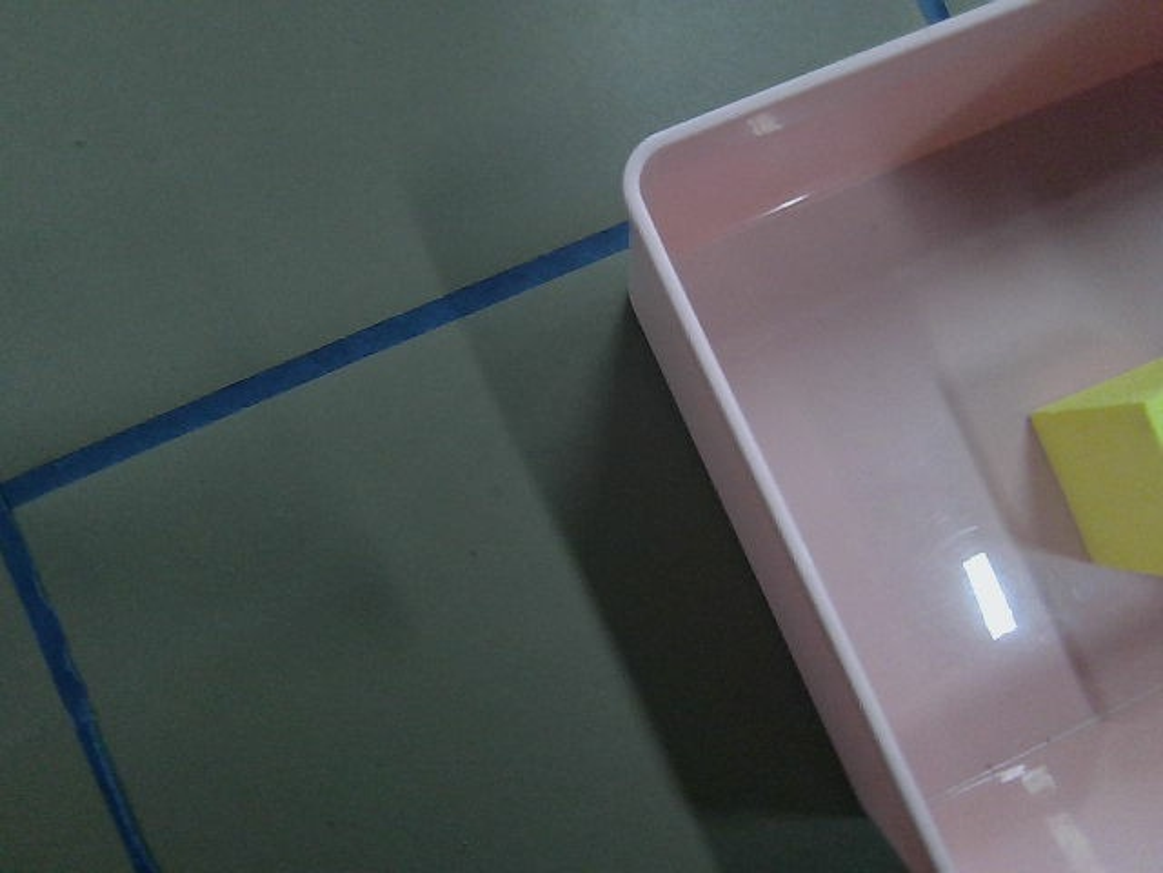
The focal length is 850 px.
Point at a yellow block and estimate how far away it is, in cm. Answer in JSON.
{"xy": [1100, 435], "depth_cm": 28.8}
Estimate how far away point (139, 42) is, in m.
0.32
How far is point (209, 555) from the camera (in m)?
0.31
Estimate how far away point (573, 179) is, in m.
0.32
